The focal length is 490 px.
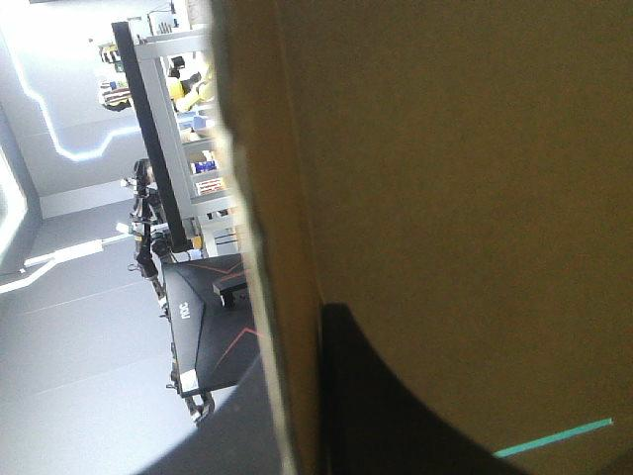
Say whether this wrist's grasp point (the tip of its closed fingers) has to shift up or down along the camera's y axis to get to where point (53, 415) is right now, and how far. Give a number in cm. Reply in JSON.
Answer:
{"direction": "down", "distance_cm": 108.9}

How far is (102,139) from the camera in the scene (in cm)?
446.9

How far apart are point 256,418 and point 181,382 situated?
146.2 cm

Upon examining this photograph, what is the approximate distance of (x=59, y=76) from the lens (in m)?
4.173

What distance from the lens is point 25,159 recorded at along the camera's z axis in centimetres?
433.9

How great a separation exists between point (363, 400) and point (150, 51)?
6.115ft

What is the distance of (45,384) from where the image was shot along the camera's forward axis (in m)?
2.941

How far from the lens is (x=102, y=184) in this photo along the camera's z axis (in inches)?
181.82

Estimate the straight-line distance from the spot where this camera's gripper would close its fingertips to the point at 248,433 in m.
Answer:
0.054

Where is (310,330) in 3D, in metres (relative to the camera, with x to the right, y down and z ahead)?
(-0.001, 0.025, 0.103)

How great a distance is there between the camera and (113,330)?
10.859 feet

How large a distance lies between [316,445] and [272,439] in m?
0.031

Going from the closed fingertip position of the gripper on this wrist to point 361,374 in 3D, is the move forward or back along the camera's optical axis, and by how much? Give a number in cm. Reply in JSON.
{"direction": "back", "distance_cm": 3.6}

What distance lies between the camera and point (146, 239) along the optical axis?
2133 mm

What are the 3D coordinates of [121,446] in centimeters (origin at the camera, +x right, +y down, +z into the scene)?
(-97.8, 119.7, 252.8)

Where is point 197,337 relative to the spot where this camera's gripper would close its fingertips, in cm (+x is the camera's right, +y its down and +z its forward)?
(-36.9, 36.8, 144.6)

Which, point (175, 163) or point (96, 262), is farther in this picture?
point (96, 262)

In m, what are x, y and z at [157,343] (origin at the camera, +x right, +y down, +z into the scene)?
(-0.991, 0.839, 3.151)

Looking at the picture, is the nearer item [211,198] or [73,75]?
[211,198]

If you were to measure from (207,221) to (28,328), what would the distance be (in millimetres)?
2115

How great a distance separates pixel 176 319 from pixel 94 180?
3.381 metres

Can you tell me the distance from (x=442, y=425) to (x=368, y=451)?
0.014 meters

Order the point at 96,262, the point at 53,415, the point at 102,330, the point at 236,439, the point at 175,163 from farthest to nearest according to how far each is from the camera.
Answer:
1. the point at 96,262
2. the point at 102,330
3. the point at 53,415
4. the point at 175,163
5. the point at 236,439

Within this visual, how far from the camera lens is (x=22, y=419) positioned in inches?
107.82

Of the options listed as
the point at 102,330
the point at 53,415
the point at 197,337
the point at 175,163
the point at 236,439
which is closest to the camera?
the point at 236,439

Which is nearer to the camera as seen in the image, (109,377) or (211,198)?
(211,198)

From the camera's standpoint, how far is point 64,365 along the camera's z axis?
3064 mm
